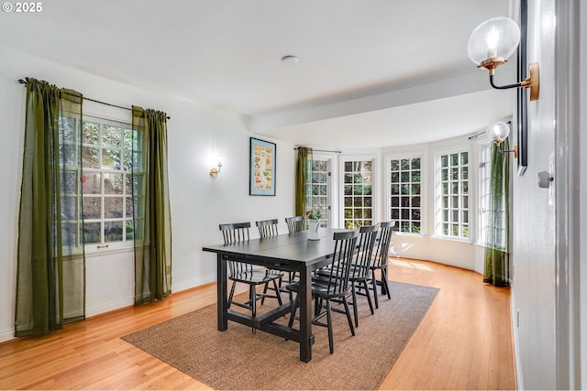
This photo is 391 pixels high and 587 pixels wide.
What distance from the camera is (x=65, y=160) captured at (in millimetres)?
2998

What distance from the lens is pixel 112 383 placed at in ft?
6.91

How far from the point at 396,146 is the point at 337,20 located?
14.8 ft

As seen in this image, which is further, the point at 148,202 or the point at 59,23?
the point at 148,202

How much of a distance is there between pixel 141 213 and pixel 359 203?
459 cm

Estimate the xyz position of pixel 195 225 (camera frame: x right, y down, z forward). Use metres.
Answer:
(-1.38, 0.43, 4.29)

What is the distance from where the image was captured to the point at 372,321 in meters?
3.12

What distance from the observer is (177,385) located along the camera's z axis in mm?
2074

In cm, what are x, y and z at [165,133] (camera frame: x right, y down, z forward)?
(-161, -79, 384)

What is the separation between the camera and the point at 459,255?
17.7 ft

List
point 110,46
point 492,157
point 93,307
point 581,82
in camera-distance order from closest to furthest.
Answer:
point 581,82, point 110,46, point 93,307, point 492,157

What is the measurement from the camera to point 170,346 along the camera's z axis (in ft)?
8.52

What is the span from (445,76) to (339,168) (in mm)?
3695

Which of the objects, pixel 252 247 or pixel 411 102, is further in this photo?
pixel 411 102

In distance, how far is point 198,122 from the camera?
4.34m

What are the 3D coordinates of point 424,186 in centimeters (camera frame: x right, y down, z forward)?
(262, -18, 609)

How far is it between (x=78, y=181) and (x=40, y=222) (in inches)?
20.2

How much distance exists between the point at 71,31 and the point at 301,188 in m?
4.35

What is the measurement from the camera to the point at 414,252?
244 inches

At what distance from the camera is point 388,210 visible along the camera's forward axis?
6.58 meters

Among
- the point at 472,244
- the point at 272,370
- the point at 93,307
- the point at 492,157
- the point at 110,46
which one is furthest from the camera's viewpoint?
the point at 472,244

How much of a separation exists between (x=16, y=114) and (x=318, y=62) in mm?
2834

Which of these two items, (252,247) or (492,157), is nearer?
(252,247)
